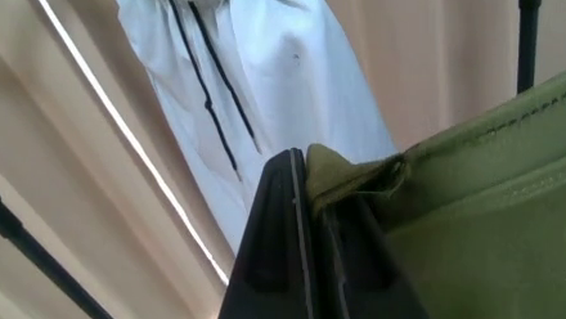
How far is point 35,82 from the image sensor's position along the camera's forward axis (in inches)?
24.80

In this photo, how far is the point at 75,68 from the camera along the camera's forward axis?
24.60 inches

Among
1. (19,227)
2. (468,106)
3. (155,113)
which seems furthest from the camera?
(468,106)

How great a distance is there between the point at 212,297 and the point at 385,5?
73.8 centimetres

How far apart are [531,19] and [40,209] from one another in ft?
2.745

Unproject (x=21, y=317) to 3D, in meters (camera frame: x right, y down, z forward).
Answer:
(-0.575, 0.347, 0.885)

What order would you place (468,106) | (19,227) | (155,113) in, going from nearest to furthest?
1. (19,227)
2. (155,113)
3. (468,106)

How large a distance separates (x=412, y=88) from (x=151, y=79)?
48.5cm

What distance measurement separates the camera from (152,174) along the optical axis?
75.9 centimetres

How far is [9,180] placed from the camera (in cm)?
70.1

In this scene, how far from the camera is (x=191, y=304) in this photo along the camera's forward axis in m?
1.003

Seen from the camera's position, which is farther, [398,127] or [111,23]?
[398,127]

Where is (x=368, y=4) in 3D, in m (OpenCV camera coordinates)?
(0.141, -0.255, 0.710)

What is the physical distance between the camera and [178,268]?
0.918 m

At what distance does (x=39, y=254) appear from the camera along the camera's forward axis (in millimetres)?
531

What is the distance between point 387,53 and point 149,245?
0.604 metres

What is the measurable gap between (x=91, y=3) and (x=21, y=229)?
318mm

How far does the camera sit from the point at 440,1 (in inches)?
29.16

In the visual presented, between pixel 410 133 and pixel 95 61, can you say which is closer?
pixel 95 61

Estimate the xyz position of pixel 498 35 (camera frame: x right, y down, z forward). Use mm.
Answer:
(406, -233, 810)

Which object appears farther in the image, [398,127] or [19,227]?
[398,127]

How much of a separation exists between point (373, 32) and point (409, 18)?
0.068 metres

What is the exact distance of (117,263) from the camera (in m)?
0.878
